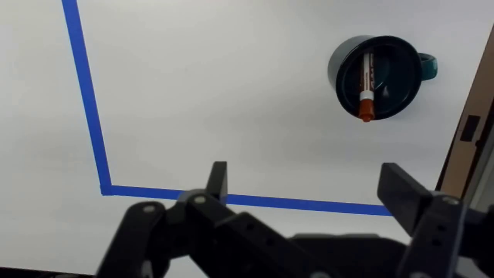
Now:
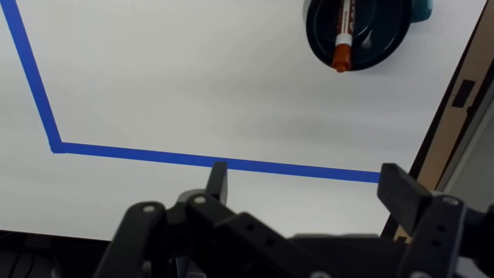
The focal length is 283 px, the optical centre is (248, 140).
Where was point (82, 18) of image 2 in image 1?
[142, 81]
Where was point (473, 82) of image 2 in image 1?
[478, 117]
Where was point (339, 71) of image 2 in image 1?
[364, 121]
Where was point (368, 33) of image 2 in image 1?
[384, 87]
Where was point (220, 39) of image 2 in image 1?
[257, 95]
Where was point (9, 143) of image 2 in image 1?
[64, 186]
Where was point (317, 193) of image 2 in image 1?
[343, 227]
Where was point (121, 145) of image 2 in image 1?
[164, 186]
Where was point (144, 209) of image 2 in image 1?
on the gripper
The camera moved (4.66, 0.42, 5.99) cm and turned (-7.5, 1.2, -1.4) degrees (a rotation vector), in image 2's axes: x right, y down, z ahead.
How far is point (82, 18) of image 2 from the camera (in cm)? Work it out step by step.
Match in image 1: (142, 81)
Lens distortion: small
Without the rotation = (142, 81) rotated by (7.5, -1.2, 1.4) degrees = (133, 38)
Shift in x = 133 - 82 = 51 px
Pixels from centre = 133 - 248 = -115 px
Depth = (focal length * move right - pixels from centre * move ahead) / shift = (283 * 4.66 - (-115) * 5.99) / 51 = (1318.78 - (-688.85)) / 51 = 2007.63 / 51 = 39.4 cm
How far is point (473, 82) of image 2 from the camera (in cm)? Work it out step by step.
Match in image 1: (478, 117)
Lens distortion: small
Without the rotation = (478, 117) rotated by (7.5, -1.2, 1.4) degrees = (473, 85)
Shift in y = 85 - 82 = 3 px, too small to triangulate
Depth by eye ~ 103.2 cm
